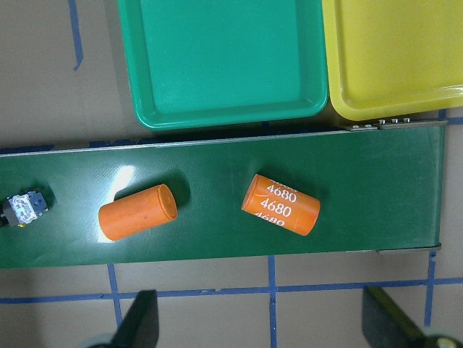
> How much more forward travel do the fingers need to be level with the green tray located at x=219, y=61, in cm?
Projected onto the approach axis, the distance from the fingertips to the green tray located at x=219, y=61 comes to 30.3cm.
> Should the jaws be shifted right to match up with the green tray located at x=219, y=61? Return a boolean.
False
